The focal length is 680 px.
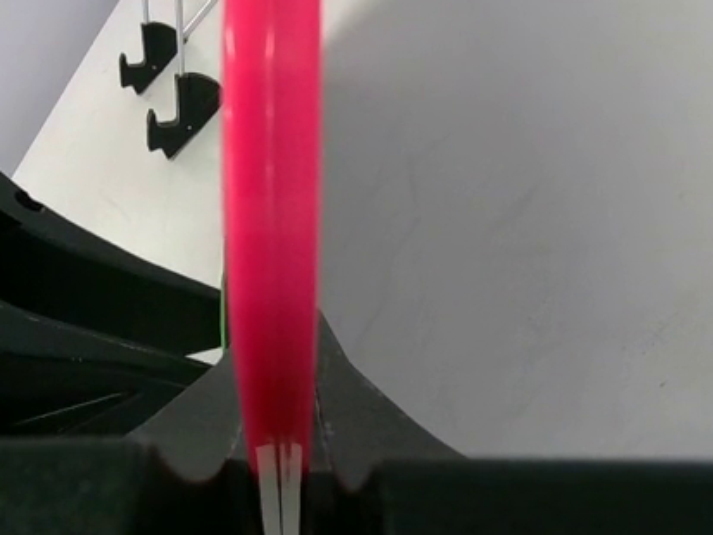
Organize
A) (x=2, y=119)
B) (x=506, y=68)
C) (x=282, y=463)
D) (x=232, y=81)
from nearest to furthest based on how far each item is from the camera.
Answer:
(x=232, y=81) → (x=282, y=463) → (x=506, y=68) → (x=2, y=119)

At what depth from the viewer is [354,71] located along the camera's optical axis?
41.4 cm

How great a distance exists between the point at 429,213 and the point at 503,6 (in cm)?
12.5

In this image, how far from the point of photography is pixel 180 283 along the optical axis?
0.207m

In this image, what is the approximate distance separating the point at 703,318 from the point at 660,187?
55mm

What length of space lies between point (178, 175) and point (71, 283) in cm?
31.4

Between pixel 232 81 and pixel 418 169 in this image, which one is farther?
pixel 418 169

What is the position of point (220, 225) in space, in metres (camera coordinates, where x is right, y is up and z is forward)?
(-0.089, 0.027, 0.430)

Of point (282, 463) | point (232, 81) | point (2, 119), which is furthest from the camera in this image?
point (2, 119)

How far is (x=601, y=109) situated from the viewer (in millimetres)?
288

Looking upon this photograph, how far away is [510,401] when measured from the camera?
25.2 cm

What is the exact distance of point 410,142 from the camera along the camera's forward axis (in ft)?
1.158

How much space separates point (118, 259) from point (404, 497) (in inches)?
7.20

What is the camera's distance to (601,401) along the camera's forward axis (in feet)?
0.765

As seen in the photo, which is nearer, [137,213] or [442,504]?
[442,504]

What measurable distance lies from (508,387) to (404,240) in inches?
3.68

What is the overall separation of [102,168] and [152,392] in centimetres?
48.2

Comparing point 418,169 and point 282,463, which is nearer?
point 282,463

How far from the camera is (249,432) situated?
3.06 inches

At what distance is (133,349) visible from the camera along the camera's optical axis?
170 mm

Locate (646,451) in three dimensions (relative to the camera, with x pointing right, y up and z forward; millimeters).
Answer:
(89, -57, 218)

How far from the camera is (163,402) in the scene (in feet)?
0.584

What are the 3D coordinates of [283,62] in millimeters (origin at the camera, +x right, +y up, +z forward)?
(-6, 17, 57)
